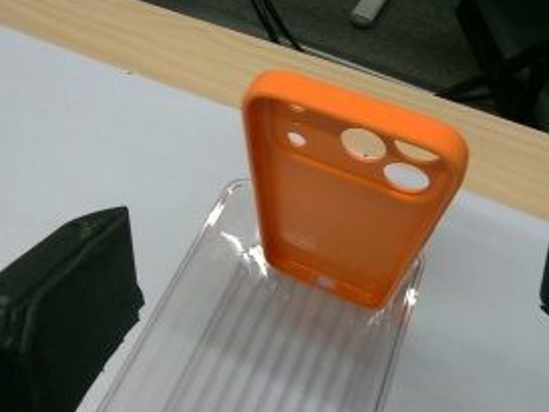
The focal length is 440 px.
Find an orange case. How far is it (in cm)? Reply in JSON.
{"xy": [350, 208], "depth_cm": 18.6}
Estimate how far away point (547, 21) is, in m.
0.720
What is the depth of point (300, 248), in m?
0.239
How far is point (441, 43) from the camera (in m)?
1.315
